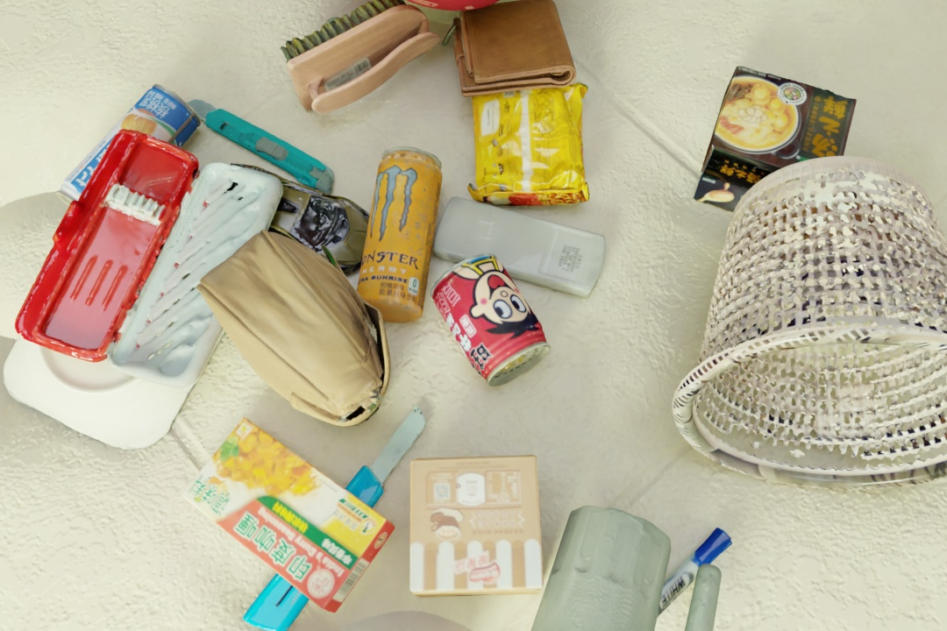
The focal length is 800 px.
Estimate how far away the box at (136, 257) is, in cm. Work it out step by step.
Edges: (185, 151), (91, 362)
Physical size ~ 19.2 cm
Apparent size = sqrt((185 - 91)**2 + (362 - 151)**2) = 231 px
Distance = focal length * physical size / apparent size = 800 * 19.2 / 231 = 66.5 cm
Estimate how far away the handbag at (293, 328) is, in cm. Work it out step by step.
Edges: (234, 252), (377, 409)
Physical size ~ 15.7 cm
Apparent size = sqrt((377 - 234)**2 + (409 - 252)**2) = 212 px
Distance = focal length * physical size / apparent size = 800 * 15.7 / 212 = 59.2 cm
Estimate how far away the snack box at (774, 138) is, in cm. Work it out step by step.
Edges: (770, 73), (729, 210)
Physical size ~ 13.0 cm
Apparent size = sqrt((770 - 729)**2 + (210 - 73)**2) = 143 px
Distance = focal length * physical size / apparent size = 800 * 13.0 / 143 = 72.7 cm
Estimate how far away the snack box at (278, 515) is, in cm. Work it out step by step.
Edges: (211, 460), (364, 572)
Physical size ~ 14.6 cm
Apparent size = sqrt((364 - 211)**2 + (572 - 460)**2) = 190 px
Distance = focal length * physical size / apparent size = 800 * 14.6 / 190 = 61.5 cm
